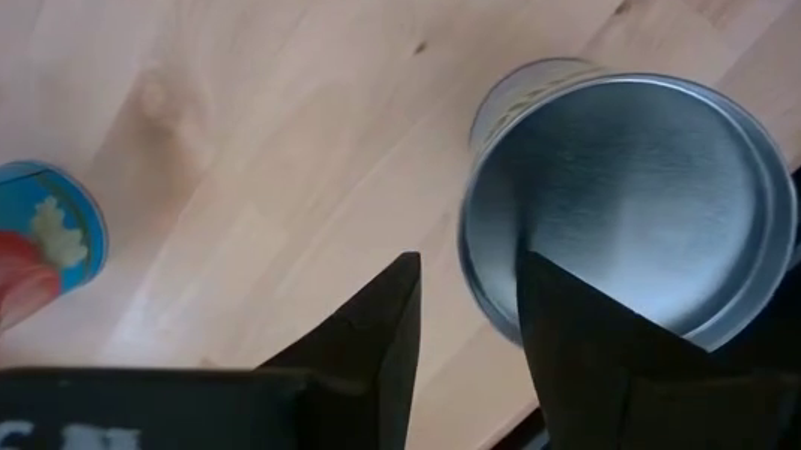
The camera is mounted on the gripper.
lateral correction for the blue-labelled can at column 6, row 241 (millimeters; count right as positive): -171
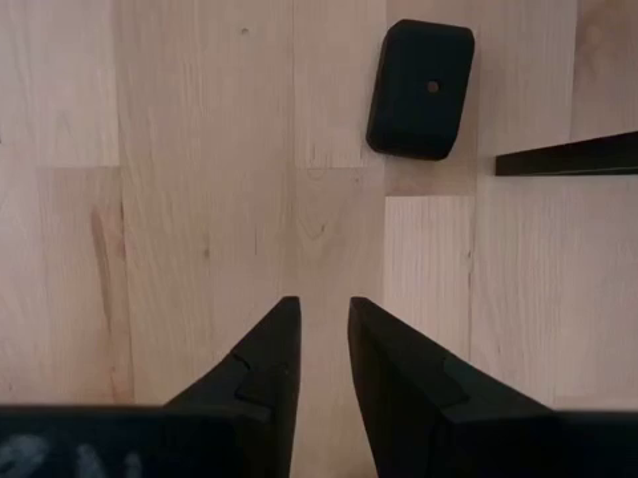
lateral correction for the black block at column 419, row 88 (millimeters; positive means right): +52
